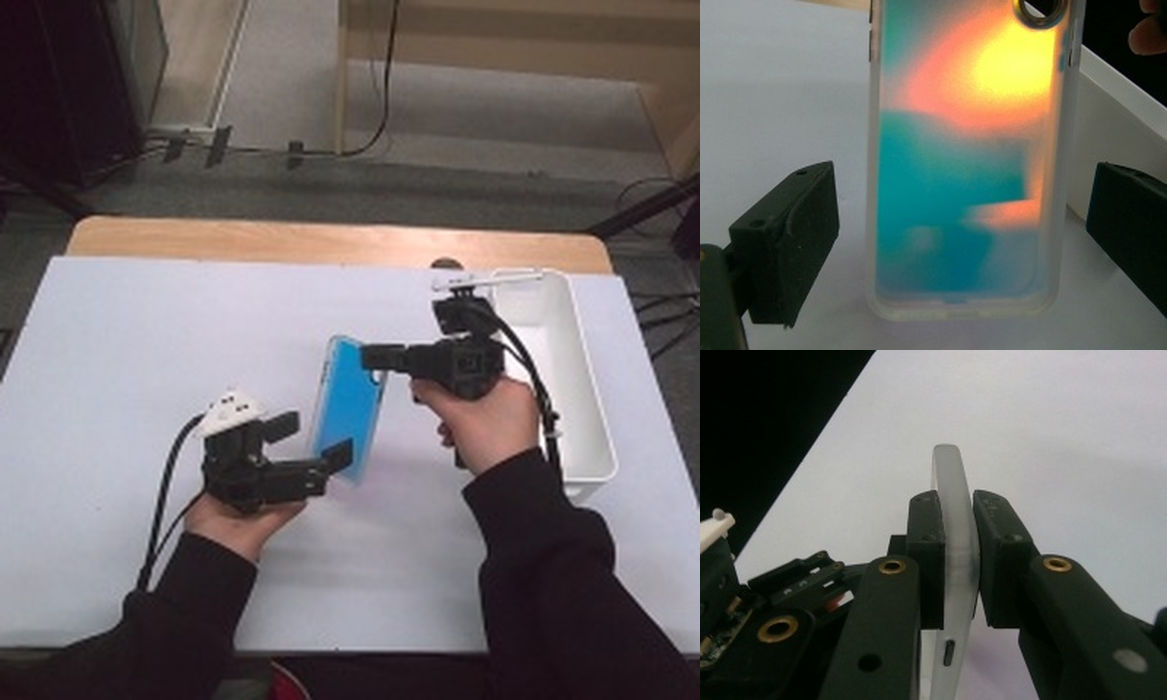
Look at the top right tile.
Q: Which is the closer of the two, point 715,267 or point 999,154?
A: Point 715,267 is closer.
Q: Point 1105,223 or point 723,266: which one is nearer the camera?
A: I'd say point 723,266.
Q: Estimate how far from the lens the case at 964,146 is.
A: Around 10.7cm.
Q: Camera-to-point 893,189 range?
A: Depth: 10.5cm.
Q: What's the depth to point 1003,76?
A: It's about 10.9cm away.
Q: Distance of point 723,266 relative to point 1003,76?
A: That's roughly 9.6cm.
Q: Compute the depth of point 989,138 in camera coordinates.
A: Close to 10.8cm.
